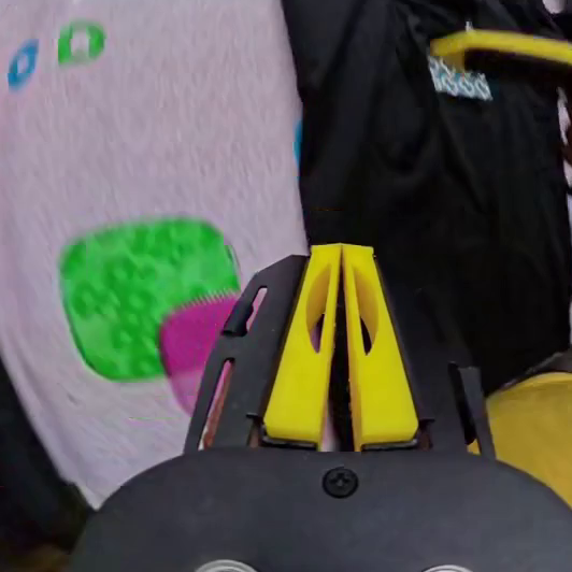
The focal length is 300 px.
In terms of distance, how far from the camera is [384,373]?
74 mm

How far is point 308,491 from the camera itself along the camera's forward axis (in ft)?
0.162

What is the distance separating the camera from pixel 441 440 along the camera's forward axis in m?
0.058

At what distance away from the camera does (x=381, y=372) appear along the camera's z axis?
7.5 centimetres

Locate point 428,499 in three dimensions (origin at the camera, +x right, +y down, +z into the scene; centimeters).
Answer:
(2.5, 4.1, 4.4)

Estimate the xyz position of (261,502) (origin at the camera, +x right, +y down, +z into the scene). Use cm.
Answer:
(-0.6, 4.0, 4.9)

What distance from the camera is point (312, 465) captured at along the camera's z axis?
0.053 m

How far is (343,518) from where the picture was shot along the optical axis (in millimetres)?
45

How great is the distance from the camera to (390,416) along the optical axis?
0.215 feet

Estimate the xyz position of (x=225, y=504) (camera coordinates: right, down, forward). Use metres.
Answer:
(-0.013, 0.041, 0.049)

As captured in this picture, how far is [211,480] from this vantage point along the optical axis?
52 millimetres

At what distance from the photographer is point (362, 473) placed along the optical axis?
5.1 centimetres
